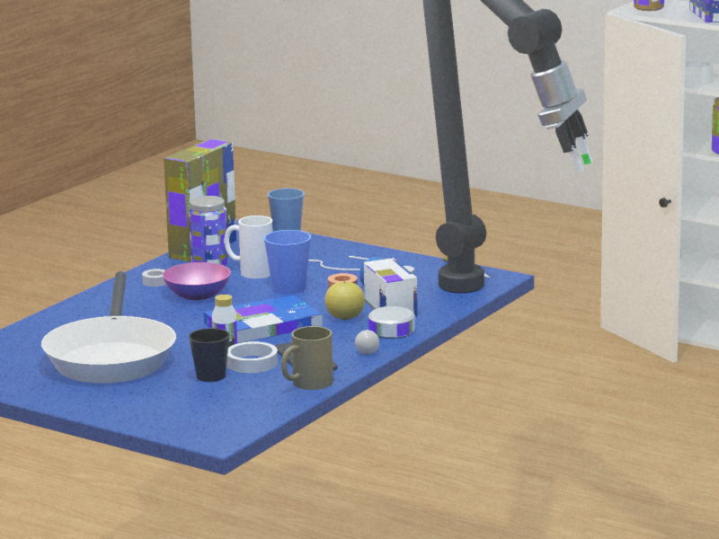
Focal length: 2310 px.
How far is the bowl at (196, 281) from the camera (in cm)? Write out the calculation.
Physical size ~ 12.0 cm
Opposite edges: (164, 281), (227, 281)
Size in pixels = 227 - 164 = 63 px
Depth = focal length * physical size / size in pixels = 2310 * 12.0 / 63 = 440.0 cm
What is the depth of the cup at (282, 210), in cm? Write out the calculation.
Physical size ~ 6.6 cm
Opposite edges: (270, 210), (302, 210)
Size in pixels = 302 - 270 = 32 px
Depth = focal length * physical size / size in pixels = 2310 * 6.6 / 32 = 476.4 cm
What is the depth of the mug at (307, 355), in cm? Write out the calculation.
Physical size ~ 11.4 cm
Opposite edges: (307, 326), (307, 389)
Size in pixels = 389 - 326 = 63 px
Depth = focal length * physical size / size in pixels = 2310 * 11.4 / 63 = 418.0 cm
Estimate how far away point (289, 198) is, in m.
4.73
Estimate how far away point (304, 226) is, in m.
7.34
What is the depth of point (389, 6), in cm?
767.7
